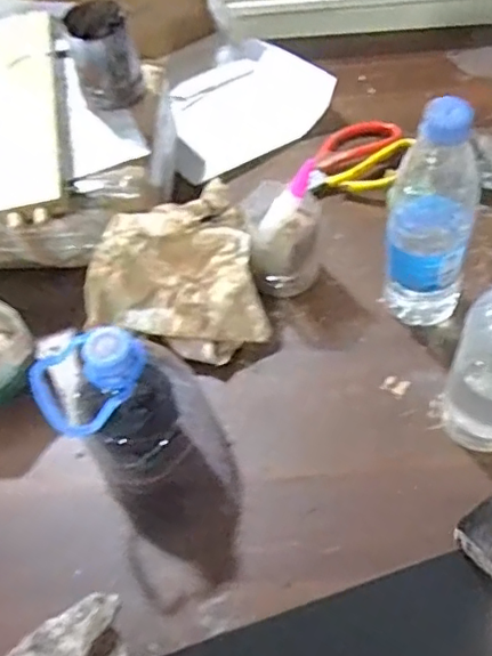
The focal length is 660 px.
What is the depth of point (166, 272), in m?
0.532
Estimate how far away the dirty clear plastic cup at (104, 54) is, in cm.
60.8
